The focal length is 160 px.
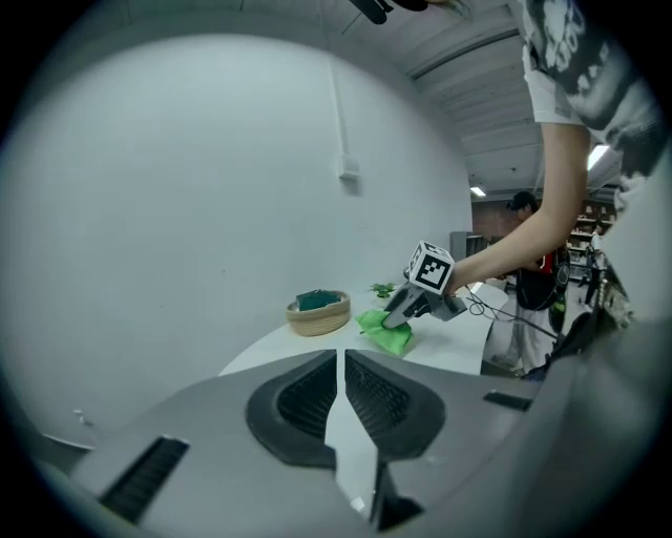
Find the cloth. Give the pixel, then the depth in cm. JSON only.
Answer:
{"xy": [383, 329], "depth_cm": 34.3}

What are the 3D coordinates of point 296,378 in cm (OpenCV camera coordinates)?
(-1.8, 5.0, 6.2)

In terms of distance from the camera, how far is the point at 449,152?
1219mm

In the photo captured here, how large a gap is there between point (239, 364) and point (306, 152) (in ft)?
2.487

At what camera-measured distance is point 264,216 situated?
19.90 inches

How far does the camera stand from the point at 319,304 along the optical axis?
1.654 ft

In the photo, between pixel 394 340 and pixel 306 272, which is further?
pixel 306 272

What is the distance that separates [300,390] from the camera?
0.206 ft

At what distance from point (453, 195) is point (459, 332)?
147.0 centimetres

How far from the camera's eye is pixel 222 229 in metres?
0.441

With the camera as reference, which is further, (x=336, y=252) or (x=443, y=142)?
(x=443, y=142)

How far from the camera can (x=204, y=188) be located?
39.0 centimetres

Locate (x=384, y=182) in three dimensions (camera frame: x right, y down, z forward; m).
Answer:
(0.256, -0.472, 0.769)

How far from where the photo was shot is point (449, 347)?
1.106 ft

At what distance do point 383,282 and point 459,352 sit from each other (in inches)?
21.60

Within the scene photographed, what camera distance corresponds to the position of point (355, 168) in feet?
2.028

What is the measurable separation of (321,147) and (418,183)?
2.349 ft

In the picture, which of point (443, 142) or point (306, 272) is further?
point (443, 142)
